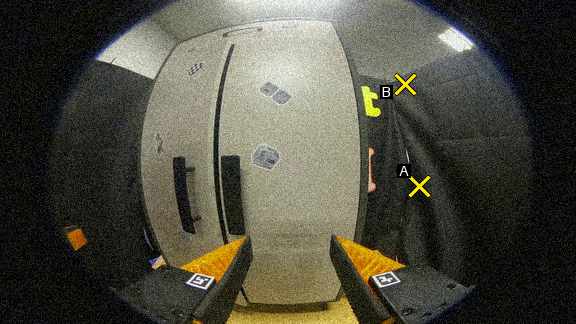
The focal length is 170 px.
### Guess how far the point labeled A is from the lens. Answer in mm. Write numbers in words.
Seven hundred nineteen millimetres

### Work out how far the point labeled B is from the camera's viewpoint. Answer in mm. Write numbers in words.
Seven hundred eighty-one millimetres

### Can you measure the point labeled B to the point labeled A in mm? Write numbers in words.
Seven hundred ninety-three millimetres

